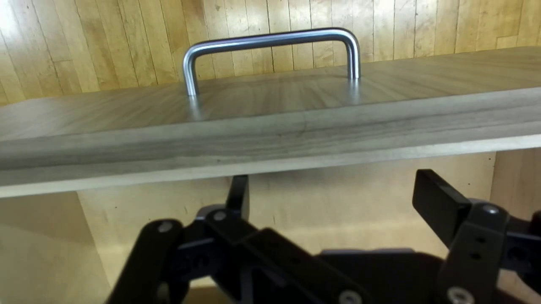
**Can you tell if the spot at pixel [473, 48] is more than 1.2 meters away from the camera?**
Nope.

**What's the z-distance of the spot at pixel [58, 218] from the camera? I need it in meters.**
0.235 meters.

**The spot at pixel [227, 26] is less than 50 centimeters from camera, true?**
Nope.

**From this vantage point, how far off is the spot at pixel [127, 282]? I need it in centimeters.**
8.1 centimeters.

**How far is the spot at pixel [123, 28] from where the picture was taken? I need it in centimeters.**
86.3 centimeters.

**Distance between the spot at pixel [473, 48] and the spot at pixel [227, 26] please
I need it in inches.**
27.7 inches.

